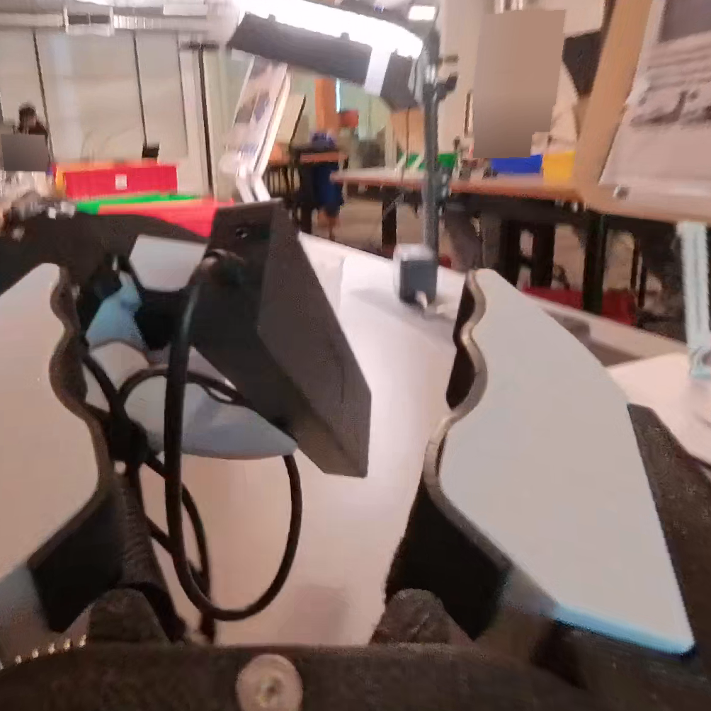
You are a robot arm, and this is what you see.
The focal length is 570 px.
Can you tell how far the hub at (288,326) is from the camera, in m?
Roughly 0.170 meters from the viewpoint.
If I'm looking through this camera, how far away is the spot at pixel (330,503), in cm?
That's 35.5 centimeters.
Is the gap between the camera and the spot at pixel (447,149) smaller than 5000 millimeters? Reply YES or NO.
YES
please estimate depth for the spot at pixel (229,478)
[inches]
Its depth is about 14.8 inches.
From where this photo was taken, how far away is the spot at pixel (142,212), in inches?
44.6 inches or so.
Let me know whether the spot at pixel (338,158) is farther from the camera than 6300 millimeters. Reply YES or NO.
NO
